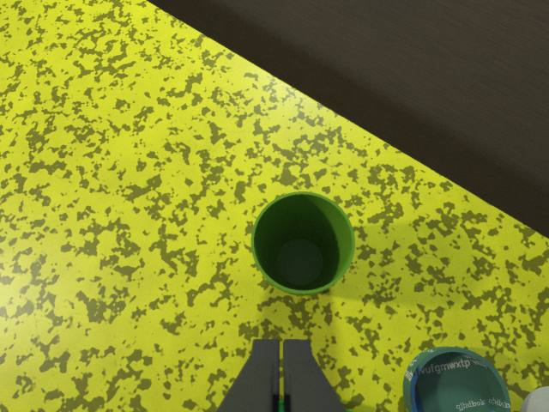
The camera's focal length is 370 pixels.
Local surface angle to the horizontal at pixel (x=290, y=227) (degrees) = 78
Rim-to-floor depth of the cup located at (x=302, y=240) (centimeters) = 7.3
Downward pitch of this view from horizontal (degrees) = 72
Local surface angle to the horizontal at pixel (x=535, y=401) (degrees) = 83
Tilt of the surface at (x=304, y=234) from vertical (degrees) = 18
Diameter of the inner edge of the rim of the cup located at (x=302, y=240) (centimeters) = 5.3
